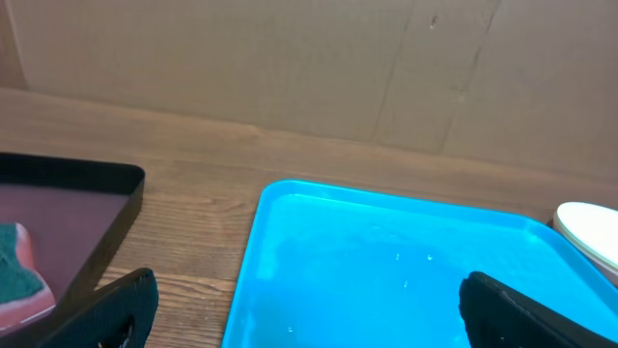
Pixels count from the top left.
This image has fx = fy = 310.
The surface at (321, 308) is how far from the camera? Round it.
Close to 11 in.
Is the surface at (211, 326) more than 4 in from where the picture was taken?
Yes.
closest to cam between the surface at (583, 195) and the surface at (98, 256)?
The surface at (98, 256) is in front.
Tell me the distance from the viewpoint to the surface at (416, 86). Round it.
The surface at (416, 86) sits about 23 in away.
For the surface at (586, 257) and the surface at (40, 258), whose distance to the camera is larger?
That would be the surface at (586, 257).
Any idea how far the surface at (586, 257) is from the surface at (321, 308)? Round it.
Straight line: 14 in.
